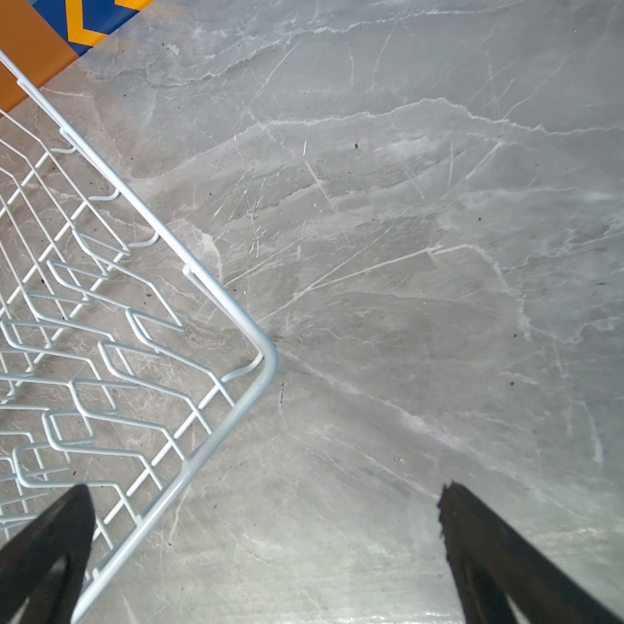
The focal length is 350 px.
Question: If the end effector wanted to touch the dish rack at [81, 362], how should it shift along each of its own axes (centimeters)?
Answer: 16.3 left, 10.1 down, 20.1 forward

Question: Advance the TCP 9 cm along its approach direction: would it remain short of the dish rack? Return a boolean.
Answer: true

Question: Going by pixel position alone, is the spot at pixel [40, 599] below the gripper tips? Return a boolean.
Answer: true

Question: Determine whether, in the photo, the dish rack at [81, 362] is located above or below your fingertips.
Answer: above

